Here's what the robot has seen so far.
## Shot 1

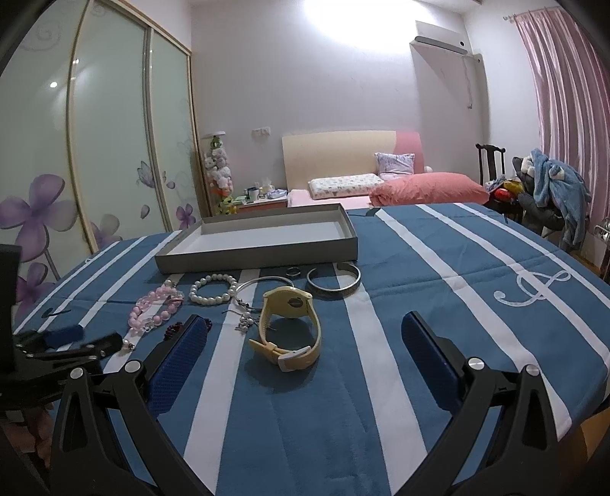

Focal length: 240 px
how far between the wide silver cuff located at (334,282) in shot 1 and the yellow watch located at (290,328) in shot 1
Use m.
0.089 meters
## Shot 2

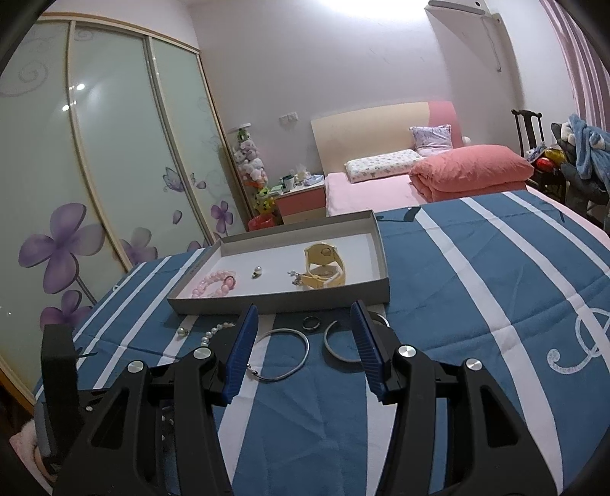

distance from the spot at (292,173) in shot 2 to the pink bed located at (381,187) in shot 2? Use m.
1.040 meters
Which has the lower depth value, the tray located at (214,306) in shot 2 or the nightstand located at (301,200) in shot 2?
the tray
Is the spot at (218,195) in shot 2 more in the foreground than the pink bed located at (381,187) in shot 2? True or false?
false
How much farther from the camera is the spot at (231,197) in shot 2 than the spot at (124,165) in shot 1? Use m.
1.105 meters
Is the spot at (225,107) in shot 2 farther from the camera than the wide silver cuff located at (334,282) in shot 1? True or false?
true
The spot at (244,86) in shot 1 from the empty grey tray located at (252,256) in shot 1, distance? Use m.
2.356 meters
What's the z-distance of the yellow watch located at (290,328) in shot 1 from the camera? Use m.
0.217 meters
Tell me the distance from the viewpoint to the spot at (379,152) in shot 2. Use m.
2.001 meters
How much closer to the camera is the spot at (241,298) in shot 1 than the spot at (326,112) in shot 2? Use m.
1.684 meters
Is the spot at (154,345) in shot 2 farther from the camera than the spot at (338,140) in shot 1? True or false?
false
